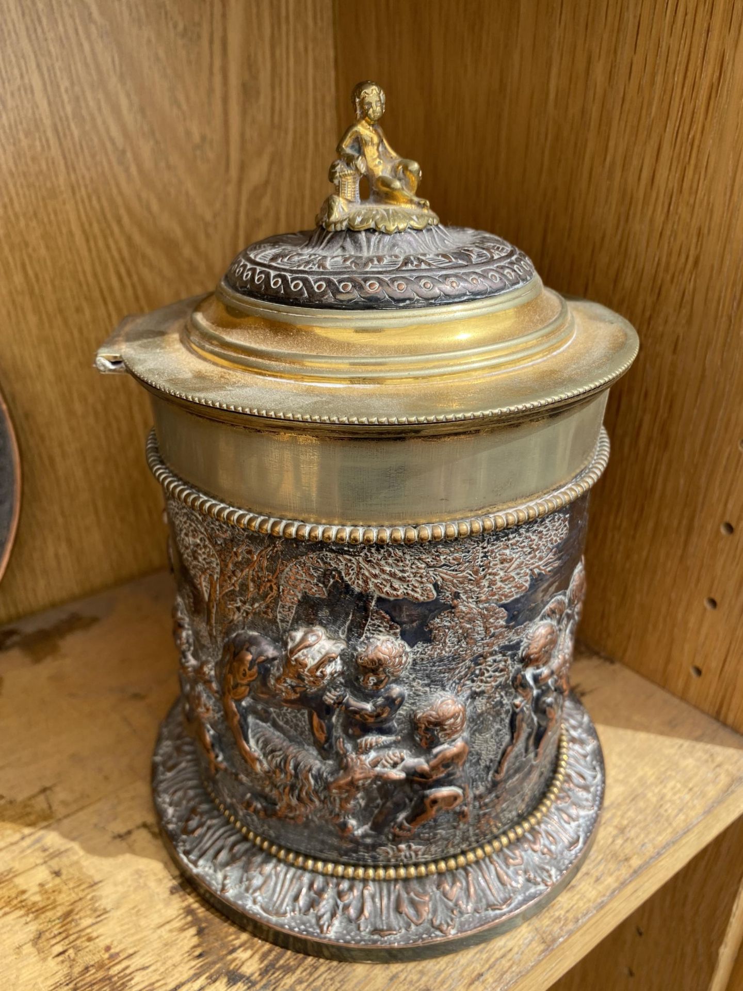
dist the seated putto figure located at (x=376, y=172) to the domed lid located at (x=375, y=316) (mm) = 54
width of the seated putto figure located at (x=376, y=172) (mm) = 25
the lidded biscuit barrel located at (x=376, y=571) longest visible dimension (mm) = 242
the seated putto figure located at (x=376, y=172) distance to camera (mm) = 333
distance the brass collar band located at (x=387, y=530) to the lidded biscuit barrel located at (x=376, y=571) (mm) = 12
the seated putto figure located at (x=376, y=172) overall length (mm) = 43
